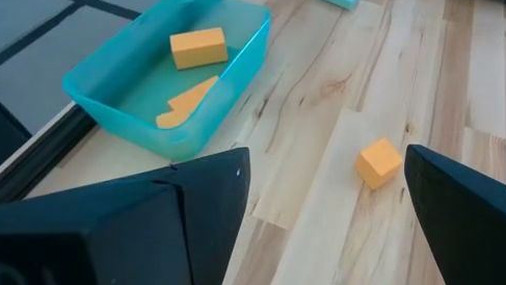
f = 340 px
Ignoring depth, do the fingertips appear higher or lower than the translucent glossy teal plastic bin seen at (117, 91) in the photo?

Lower.

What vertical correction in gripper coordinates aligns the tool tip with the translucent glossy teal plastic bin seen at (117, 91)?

5.2 cm down.

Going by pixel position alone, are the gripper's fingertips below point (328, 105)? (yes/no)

Yes.

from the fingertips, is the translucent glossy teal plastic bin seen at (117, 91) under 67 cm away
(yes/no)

Yes.

